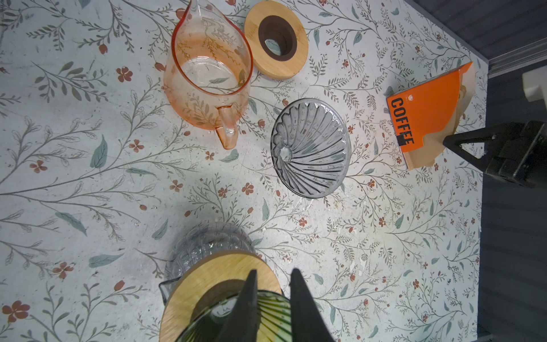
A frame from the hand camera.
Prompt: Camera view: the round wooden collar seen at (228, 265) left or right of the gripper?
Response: Left

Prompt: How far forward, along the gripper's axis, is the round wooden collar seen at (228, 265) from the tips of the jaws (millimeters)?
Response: 51 millimeters

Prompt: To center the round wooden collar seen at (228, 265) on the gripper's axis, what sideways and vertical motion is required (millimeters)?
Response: Left: 37 millimeters / down: 51 millimeters

